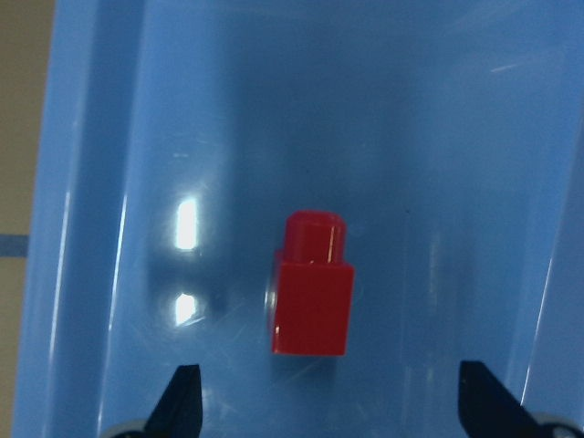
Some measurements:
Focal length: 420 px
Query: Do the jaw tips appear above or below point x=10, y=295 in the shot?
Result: below
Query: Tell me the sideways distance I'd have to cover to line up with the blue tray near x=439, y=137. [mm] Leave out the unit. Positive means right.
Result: +57
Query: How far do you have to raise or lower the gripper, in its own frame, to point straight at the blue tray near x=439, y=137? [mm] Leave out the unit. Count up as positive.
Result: +92
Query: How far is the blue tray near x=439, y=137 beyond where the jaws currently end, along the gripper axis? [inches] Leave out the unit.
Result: 2.0
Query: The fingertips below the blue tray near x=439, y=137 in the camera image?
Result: yes
